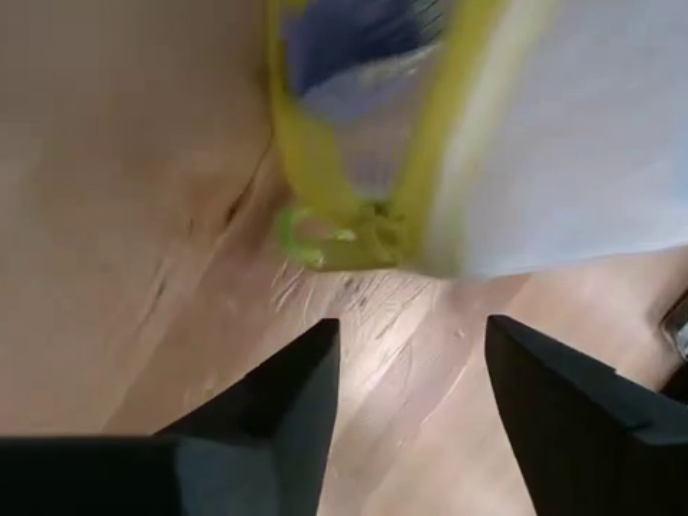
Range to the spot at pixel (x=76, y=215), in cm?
approx. 10.6 centimetres
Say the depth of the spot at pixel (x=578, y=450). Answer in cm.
approx. 6.5 centimetres
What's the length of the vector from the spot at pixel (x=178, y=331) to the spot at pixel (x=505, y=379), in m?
approx. 0.088 metres
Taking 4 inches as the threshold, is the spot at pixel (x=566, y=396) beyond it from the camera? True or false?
false
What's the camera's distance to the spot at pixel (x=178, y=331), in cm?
approx. 13.1 centimetres
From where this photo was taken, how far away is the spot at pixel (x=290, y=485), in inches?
approx. 2.5 inches
